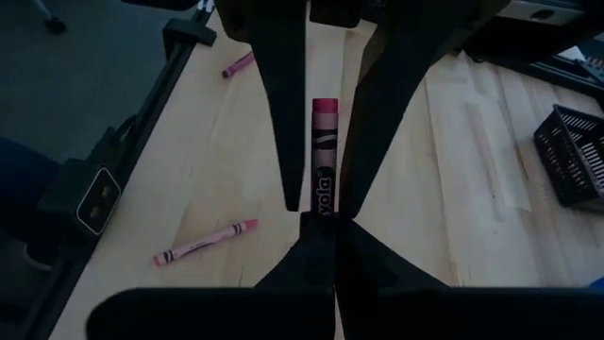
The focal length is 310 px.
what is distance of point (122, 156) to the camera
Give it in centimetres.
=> 28.7 centimetres
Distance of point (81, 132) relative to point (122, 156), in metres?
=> 1.099 metres
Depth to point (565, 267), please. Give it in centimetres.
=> 36.6 centimetres
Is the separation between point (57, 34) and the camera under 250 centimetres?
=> yes
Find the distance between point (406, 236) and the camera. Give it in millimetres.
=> 329 millimetres
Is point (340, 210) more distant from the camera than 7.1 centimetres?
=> yes
